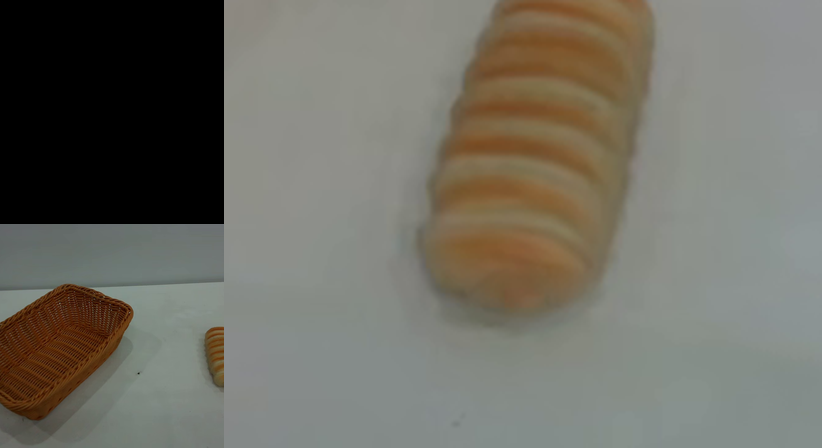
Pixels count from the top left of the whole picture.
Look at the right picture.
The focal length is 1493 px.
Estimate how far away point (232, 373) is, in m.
0.49
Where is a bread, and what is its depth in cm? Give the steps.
Pixel: (537, 126)
Edges: (452, 116), (631, 160)
Size in the image = sqrt((631 - 452)^2 + (160 - 116)^2) = 184 px
True size: about 6.4 cm
Depth = focal length * true size / size in the image = 1493 * 6.4 / 184 = 51.9 cm
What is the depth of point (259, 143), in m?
0.55
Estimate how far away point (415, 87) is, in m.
0.56
